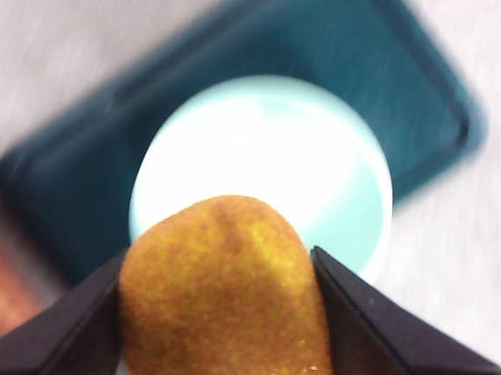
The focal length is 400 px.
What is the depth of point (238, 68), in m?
0.247
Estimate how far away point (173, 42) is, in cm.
24.6
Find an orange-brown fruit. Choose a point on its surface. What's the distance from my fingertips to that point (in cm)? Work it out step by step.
Where the fingertips would meet: at (227, 259), depth ≈ 12.3 cm
Orange-brown fruit: at (220, 297), depth ≈ 9.4 cm
Ahead = object depth − fingertip depth = 9.4 − 12.3 = -2.9 cm
Right of the fingertips ≈ -0.2 cm
Down from the fingertips ≈ 0.2 cm
Straight-line distance = √(ahead² + right² + down²) = √((-2.9)² + (-0.2)² + 0.2²) = 2.9 cm
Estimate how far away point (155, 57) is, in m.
0.247
